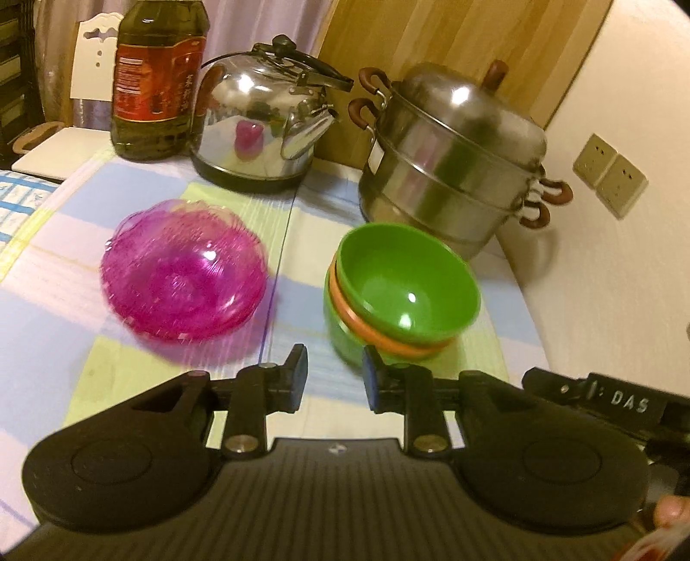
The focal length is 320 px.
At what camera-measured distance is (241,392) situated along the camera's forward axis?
8.3cm

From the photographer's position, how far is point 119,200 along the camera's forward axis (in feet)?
1.306

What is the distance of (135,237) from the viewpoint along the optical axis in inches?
12.69

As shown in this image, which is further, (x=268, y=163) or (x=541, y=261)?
(x=541, y=261)

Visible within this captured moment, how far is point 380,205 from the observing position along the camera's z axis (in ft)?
1.626

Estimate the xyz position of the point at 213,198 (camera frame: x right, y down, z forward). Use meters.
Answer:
(-0.193, -0.117, 0.471)

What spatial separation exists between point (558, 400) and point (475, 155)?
332mm

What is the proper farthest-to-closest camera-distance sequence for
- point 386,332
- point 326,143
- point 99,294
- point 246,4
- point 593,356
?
point 246,4, point 326,143, point 593,356, point 99,294, point 386,332

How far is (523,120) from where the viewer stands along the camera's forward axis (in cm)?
36.5

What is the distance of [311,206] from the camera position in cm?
53.4

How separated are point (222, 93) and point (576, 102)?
0.697 meters

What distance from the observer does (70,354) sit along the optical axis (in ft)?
0.784

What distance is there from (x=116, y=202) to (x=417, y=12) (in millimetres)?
605

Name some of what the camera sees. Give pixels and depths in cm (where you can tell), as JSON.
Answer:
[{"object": "pink glass bowl", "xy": [183, 280]}, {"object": "oil bottle", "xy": [157, 80], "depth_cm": 37.2}, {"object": "desk", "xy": [56, 310]}, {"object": "steel kettle", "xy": [263, 116], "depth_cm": 42.6}]

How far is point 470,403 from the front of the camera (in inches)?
3.05

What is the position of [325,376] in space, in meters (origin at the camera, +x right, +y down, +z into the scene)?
(-0.012, 0.112, 0.336)

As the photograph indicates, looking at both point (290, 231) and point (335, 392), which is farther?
point (290, 231)

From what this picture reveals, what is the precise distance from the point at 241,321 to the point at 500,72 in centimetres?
46.8
